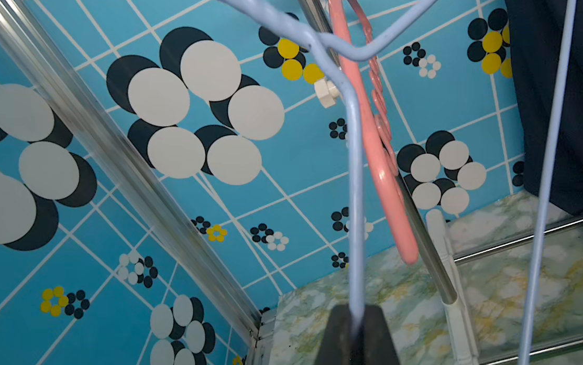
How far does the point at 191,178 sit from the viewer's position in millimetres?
668

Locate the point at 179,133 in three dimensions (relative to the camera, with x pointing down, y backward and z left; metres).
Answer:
(-0.083, -0.626, 0.182)

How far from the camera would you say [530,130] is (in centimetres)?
52.0

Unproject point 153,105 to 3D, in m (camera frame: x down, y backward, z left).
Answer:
(-0.122, -0.604, 0.218)

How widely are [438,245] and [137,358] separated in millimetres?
477

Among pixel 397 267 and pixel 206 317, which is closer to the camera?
pixel 397 267

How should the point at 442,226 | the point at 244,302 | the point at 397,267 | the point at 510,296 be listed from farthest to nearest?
the point at 244,302 → the point at 397,267 → the point at 442,226 → the point at 510,296

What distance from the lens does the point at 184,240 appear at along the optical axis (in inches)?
27.18

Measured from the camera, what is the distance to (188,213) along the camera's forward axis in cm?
70.5

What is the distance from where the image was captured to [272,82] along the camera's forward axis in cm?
57.1

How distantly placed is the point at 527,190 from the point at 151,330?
66.5 cm

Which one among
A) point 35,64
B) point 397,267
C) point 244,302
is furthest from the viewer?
point 244,302

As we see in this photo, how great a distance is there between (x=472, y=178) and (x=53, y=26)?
722 millimetres

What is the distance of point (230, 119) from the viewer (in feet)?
1.996

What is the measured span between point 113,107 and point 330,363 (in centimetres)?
62.4

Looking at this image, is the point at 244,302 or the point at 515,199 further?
the point at 244,302

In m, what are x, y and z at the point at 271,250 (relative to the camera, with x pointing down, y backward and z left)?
(0.120, -0.741, 0.032)

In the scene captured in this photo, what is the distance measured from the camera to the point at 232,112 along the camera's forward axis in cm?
60.1

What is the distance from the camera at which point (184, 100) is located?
59.7 centimetres

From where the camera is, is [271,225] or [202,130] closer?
[202,130]

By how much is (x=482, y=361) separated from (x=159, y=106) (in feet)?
1.917

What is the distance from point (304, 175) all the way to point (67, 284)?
35.5 centimetres

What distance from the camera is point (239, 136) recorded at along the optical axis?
24.50 inches
